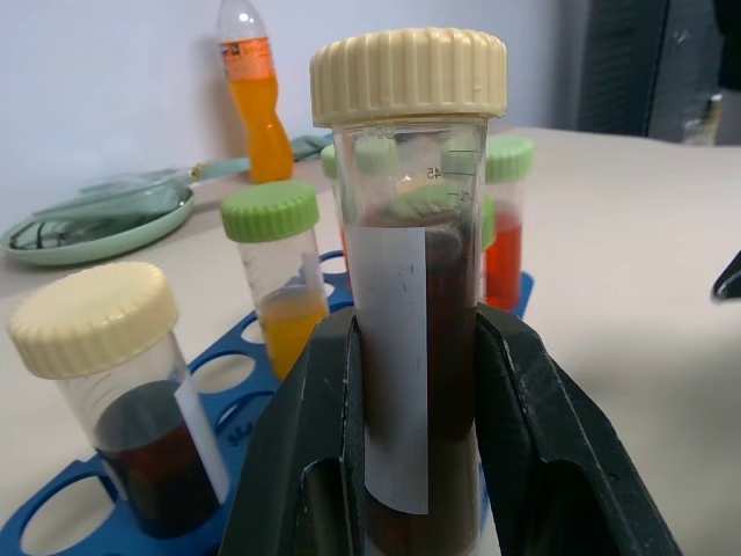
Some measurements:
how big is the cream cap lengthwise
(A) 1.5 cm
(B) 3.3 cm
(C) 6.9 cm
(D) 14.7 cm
B
